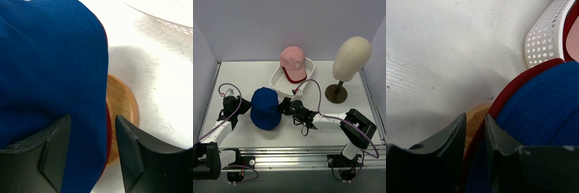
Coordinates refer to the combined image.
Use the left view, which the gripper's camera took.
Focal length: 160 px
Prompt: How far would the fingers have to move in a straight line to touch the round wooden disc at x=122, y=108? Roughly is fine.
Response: 8 cm.

